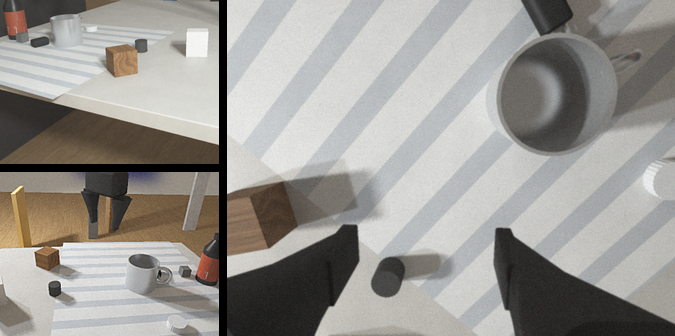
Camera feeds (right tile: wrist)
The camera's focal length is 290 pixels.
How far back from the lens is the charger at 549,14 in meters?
0.241
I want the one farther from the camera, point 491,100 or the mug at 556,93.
mug at 556,93
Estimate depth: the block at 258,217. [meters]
0.254
